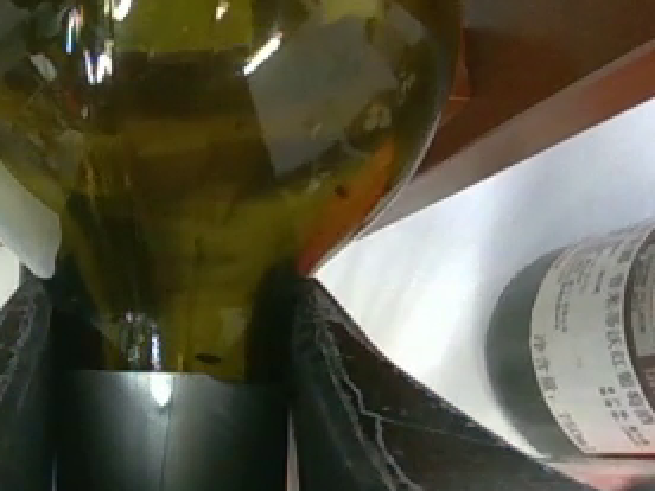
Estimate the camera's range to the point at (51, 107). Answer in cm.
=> Around 11.0 centimetres.
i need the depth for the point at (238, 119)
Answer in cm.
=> Its depth is about 11.1 centimetres.
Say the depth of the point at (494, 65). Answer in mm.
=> Around 185 millimetres.
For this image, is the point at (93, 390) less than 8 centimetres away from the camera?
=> Nope.
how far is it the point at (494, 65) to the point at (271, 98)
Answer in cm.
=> My estimate is 8.3 centimetres.
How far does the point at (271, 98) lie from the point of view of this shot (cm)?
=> About 11.1 centimetres from the camera.
